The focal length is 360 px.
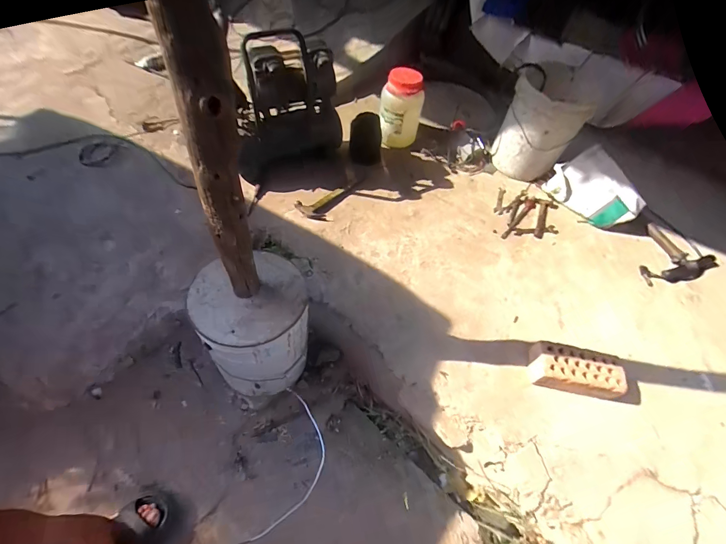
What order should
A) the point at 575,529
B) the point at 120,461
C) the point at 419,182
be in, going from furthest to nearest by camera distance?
1. the point at 419,182
2. the point at 120,461
3. the point at 575,529

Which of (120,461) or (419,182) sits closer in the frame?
(120,461)

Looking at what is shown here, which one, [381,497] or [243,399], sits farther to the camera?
[243,399]

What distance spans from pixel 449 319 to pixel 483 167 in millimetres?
786

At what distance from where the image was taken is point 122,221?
139.6 centimetres

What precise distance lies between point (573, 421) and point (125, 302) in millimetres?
1412

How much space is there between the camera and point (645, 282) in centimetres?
127.1

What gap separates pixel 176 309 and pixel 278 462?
0.582m

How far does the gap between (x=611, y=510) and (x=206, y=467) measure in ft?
3.515

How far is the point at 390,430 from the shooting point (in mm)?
1156

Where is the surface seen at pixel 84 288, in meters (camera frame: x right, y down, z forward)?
(-0.910, 0.053, 1.170)

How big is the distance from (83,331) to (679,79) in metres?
2.322

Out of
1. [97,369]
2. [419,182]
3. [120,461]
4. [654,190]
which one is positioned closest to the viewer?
[120,461]

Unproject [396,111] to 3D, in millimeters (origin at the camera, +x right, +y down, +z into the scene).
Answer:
(137, -654, 1458)

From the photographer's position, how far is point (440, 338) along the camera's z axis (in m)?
1.144

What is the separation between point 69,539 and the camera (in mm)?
382

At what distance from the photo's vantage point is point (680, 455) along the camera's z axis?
0.970 meters

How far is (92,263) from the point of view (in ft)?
4.388

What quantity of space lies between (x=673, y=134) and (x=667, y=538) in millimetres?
1483

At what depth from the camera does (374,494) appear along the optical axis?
1010mm

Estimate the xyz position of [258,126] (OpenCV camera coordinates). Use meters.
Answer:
(-0.426, -0.595, 1.467)

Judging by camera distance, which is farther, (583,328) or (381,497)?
(583,328)

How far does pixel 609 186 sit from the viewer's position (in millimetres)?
1362
